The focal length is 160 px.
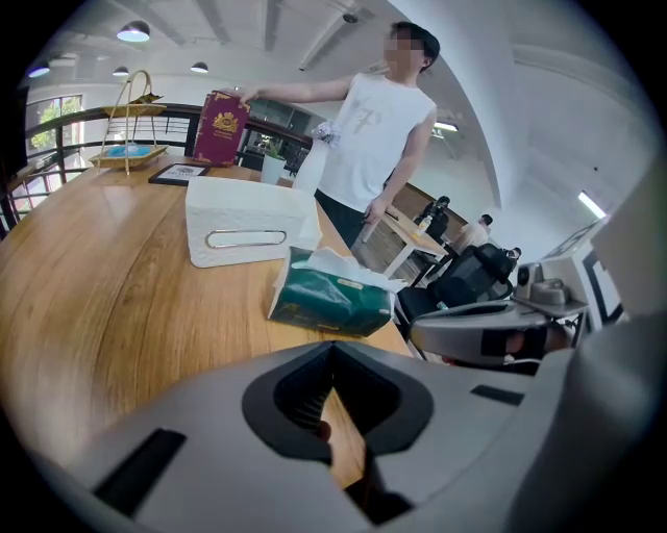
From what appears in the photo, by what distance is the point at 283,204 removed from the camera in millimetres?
249

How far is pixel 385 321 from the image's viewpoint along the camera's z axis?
209 mm

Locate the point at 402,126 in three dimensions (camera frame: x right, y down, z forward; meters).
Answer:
(0.292, -0.590, 0.499)

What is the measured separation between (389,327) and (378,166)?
0.644 m

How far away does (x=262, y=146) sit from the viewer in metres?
3.940

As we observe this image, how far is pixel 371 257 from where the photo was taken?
7.555 feet

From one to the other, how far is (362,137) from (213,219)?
2.202ft

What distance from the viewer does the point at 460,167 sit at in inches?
112.77

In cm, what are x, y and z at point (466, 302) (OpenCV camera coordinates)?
(106.9, 29.4, 102.4)

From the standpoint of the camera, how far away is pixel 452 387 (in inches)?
1.60

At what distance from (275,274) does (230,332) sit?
12.6 cm

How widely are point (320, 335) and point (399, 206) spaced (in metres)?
4.828

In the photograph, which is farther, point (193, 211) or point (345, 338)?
point (345, 338)

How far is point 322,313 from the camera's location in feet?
0.611

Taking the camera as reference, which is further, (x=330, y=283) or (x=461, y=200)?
(x=461, y=200)

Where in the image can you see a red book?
[223, 128]

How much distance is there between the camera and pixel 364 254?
2.267m

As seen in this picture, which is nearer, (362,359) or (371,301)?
(362,359)
